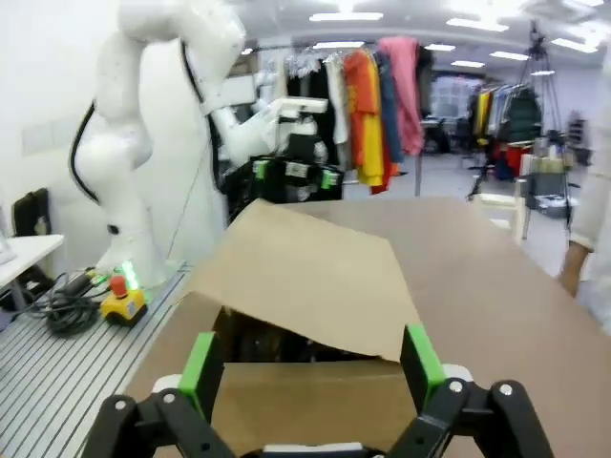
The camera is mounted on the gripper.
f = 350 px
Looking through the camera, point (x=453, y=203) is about three feet away.
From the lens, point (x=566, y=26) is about eleven feet away.
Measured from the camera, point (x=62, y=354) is two feet away.
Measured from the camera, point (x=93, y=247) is six feet away.
